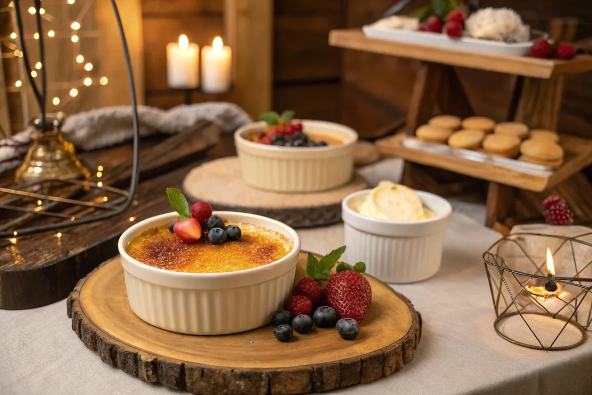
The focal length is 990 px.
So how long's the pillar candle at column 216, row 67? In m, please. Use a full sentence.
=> The length of the pillar candle at column 216, row 67 is about 0.075 m.
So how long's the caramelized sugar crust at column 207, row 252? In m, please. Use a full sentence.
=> The length of the caramelized sugar crust at column 207, row 252 is about 0.129 m.
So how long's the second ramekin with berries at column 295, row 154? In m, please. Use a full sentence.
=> The length of the second ramekin with berries at column 295, row 154 is about 0.119 m.
